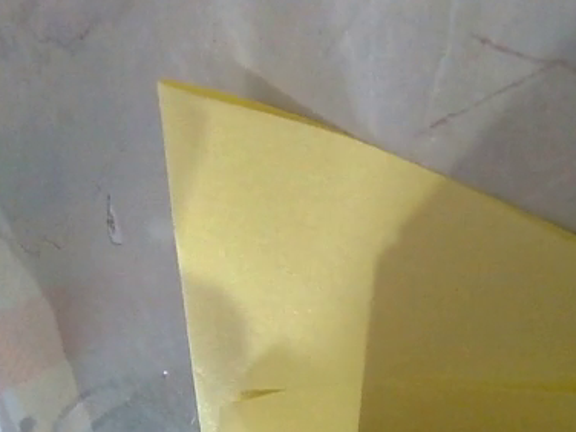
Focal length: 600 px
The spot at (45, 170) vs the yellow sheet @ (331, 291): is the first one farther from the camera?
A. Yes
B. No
A

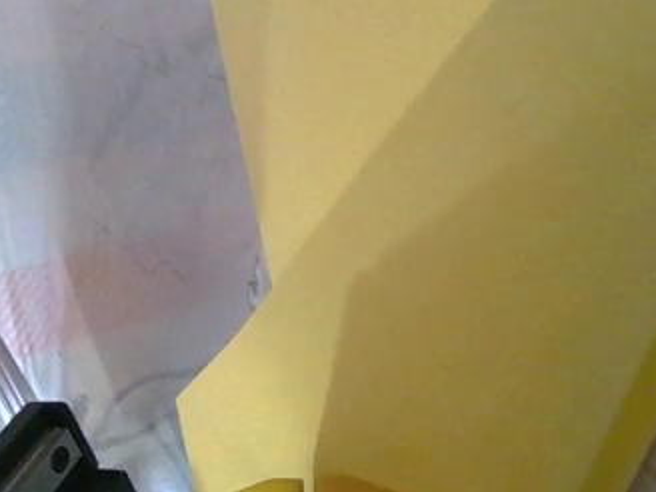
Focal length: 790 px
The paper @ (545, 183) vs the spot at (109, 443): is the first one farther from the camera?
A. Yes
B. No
B

